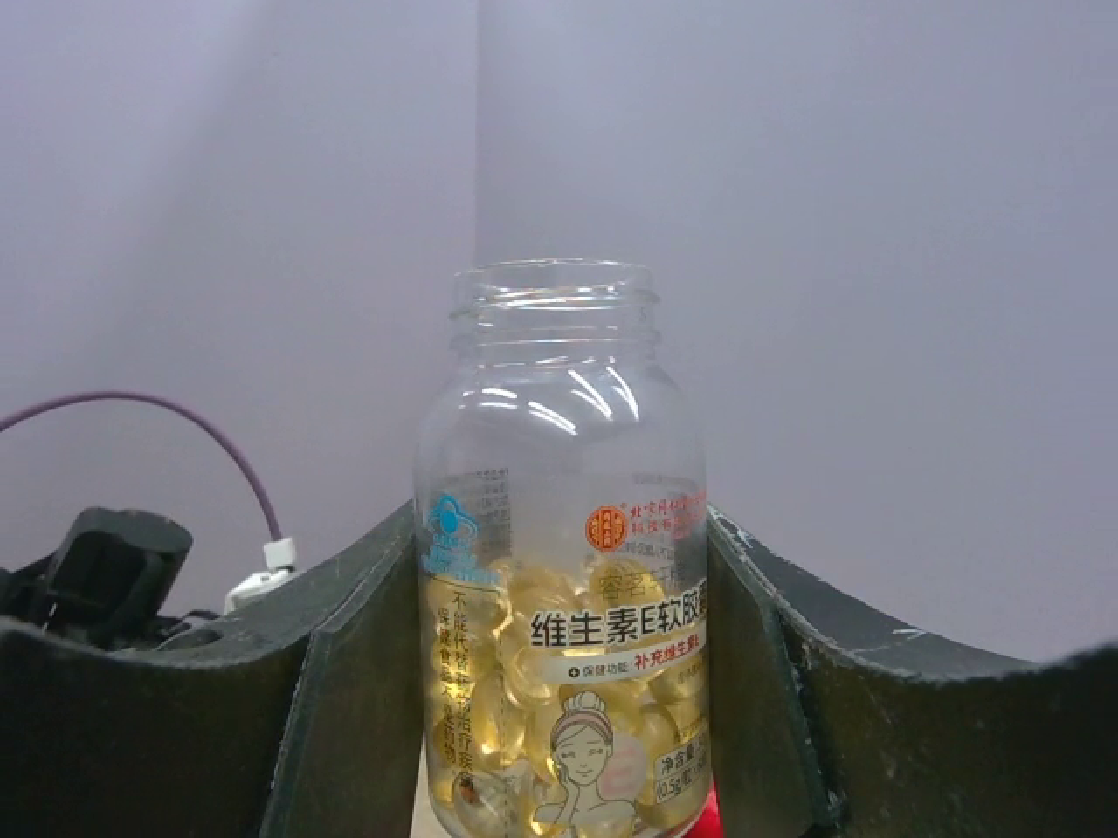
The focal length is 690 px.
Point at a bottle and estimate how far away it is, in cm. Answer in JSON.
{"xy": [561, 472], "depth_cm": 9.9}
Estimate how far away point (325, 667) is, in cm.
7.2
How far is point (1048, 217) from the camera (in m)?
0.56
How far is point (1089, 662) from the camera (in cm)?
3.8
